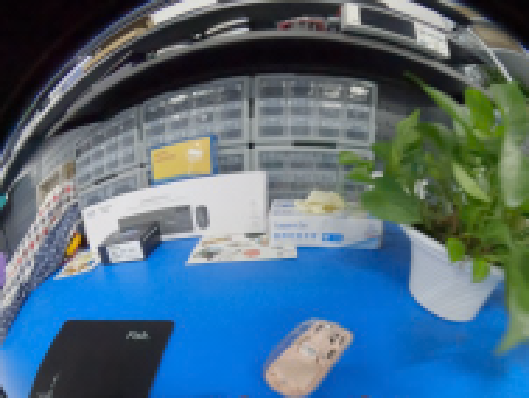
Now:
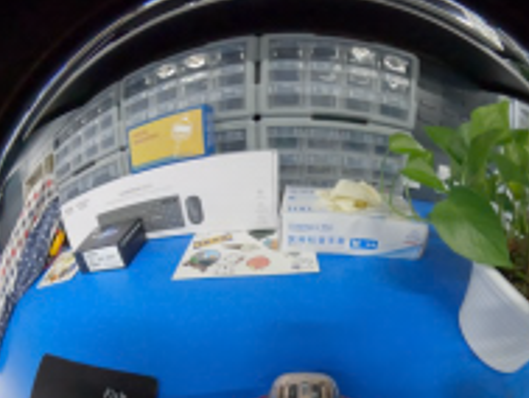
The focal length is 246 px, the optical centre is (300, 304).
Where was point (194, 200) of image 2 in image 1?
[202, 209]
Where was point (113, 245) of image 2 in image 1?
[136, 239]
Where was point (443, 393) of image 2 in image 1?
[392, 329]
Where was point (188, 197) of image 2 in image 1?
[198, 207]
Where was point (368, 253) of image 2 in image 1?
[336, 245]
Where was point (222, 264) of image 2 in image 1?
[224, 255]
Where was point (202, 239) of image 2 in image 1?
[208, 239]
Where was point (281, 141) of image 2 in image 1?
[269, 164]
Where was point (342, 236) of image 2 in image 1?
[315, 232]
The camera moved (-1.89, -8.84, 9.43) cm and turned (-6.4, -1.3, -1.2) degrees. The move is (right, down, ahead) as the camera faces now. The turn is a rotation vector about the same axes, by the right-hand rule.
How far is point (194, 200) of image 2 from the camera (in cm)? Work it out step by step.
In image 1: (202, 209)
Lens distortion: too large to triangulate
Depth by eye ≈ 36.5 cm
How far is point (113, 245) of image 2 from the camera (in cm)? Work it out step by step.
In image 1: (136, 239)
Lens distortion: too large to triangulate
Depth by eye ≈ 31.2 cm
